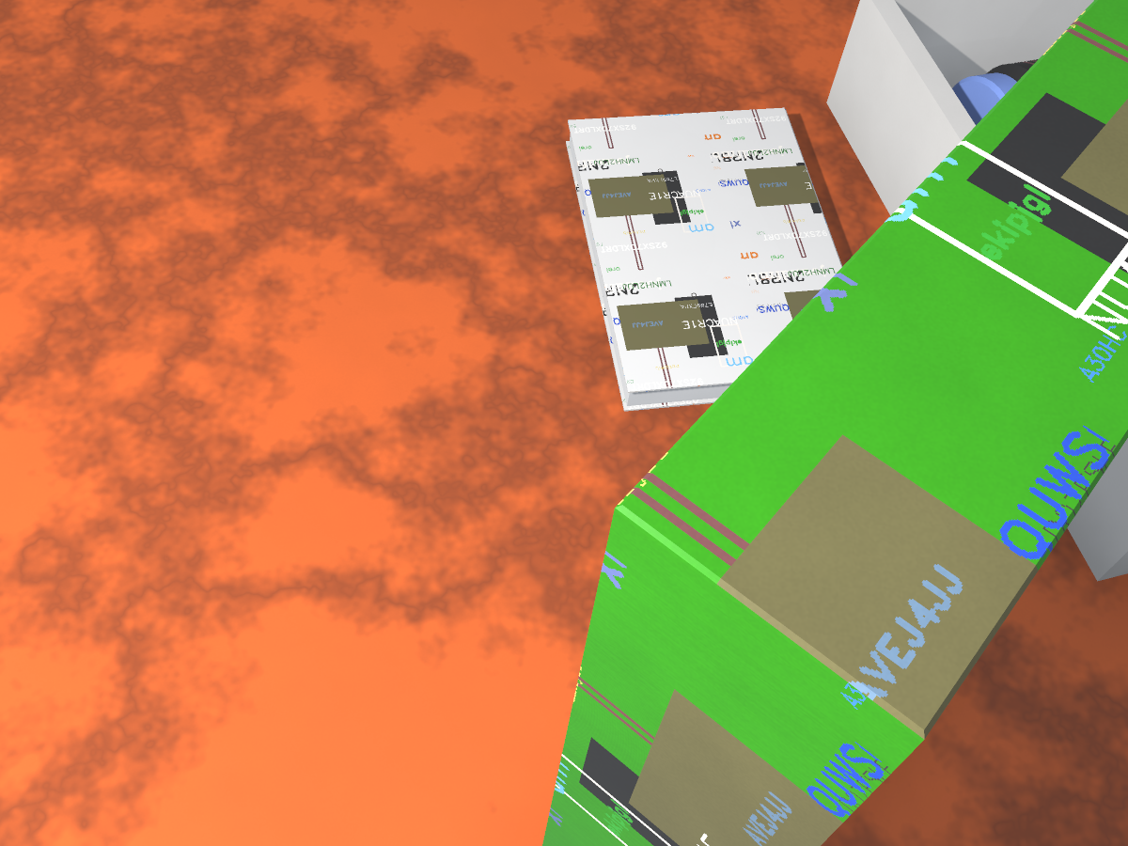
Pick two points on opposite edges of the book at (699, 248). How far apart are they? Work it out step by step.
Physical size ≈ 12.1 cm
Endpoints: (594, 271), (825, 221)
Size in pixels = √((825 − 594)² + (271 − 221)²) = 236 px
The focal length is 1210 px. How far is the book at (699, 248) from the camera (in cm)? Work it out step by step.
Depth = focal length × physical size ÷ size in pixels = 1210 × 12.1 ÷ 236 = 62.0 cm
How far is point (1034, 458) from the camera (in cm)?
19.8
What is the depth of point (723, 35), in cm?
69.2
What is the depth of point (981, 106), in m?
0.574
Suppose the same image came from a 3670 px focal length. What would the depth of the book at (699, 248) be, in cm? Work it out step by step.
Depth = focal length × physical size ÷ size in pixels = 3670 × 12.1 ÷ 236 = 188.2 cm
